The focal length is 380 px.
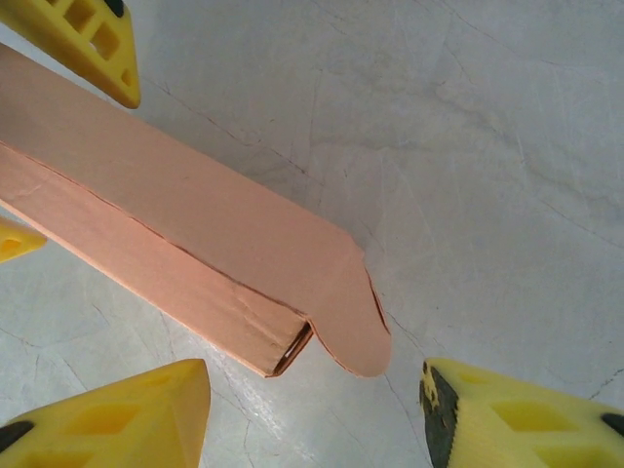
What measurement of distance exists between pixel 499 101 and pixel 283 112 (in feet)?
0.380

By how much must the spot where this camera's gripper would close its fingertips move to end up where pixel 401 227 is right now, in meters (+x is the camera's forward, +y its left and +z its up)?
(0.112, -0.049, 0.039)

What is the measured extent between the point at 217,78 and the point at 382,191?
117mm

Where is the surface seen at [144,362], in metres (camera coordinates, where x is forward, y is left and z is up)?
(0.226, 0.096, -0.075)

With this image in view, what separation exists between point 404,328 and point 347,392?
0.047m

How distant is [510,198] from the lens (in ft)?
0.647

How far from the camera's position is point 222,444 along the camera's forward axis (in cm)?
21.7

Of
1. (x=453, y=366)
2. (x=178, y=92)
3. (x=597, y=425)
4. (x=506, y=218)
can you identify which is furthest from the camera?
(x=178, y=92)

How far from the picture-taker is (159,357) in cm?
22.4

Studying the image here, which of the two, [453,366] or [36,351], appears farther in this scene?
[36,351]

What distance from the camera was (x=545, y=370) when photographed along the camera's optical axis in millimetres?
192

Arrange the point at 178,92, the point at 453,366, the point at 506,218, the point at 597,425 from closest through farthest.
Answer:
the point at 597,425, the point at 453,366, the point at 506,218, the point at 178,92

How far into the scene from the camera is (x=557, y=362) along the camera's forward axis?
191mm

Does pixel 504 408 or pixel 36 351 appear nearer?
pixel 504 408

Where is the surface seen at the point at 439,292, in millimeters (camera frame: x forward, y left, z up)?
(201, -69, -30)

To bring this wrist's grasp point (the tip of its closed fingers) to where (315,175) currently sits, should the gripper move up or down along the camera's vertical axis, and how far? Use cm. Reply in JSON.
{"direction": "up", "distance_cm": 6.8}

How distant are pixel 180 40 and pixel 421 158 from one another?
0.158 metres

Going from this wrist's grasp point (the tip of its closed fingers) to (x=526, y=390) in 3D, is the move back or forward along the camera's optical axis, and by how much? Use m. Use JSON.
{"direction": "back", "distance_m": 0.020}

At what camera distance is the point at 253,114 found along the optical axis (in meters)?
0.220

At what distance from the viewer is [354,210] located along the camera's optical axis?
0.209 metres

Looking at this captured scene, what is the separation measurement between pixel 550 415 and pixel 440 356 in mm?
138

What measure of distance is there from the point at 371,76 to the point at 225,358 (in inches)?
7.01

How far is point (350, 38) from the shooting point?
21.3 centimetres

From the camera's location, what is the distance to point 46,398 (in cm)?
23.5

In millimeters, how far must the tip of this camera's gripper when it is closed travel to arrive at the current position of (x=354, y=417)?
132

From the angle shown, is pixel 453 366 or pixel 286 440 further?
pixel 286 440

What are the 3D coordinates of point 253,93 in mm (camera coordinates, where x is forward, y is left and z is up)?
(220, 31, 82)
